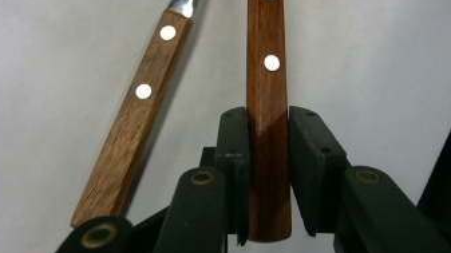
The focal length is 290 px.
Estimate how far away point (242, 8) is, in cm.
13.9
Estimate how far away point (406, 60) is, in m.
0.137
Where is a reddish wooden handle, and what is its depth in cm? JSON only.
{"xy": [106, 190], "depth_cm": 11.6}
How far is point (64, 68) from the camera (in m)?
0.133
